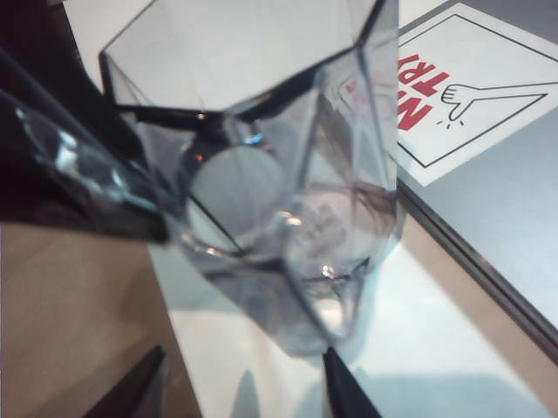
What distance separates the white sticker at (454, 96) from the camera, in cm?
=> The camera is 17.7 cm from the white sticker at (454, 96).
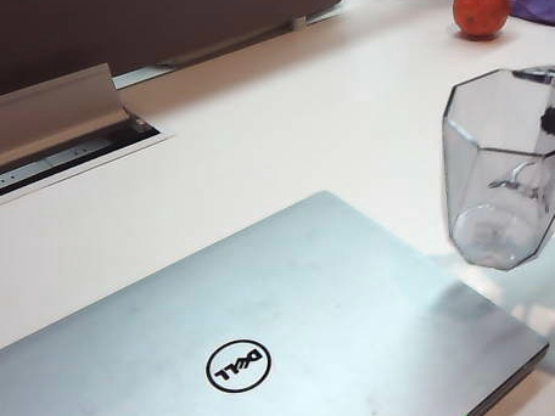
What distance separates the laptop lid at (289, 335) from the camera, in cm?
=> The camera is 35.5 cm from the laptop lid at (289, 335).
